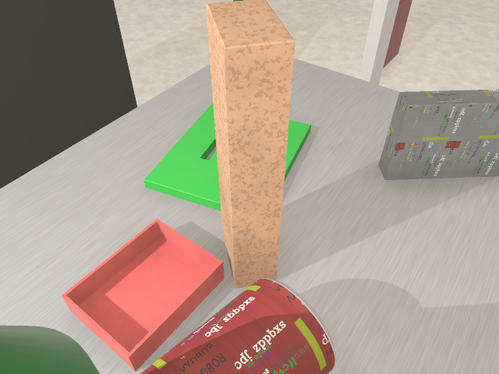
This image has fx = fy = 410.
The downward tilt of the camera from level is 44°.
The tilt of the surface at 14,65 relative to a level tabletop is 90°.
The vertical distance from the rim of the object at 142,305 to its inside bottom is 2.1 cm.
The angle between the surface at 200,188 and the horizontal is 0°.
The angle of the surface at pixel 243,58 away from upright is 0°.
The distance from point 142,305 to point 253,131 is 17.9 cm.
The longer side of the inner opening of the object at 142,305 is 9.3 cm.
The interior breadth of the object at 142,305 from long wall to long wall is 7.2 cm.
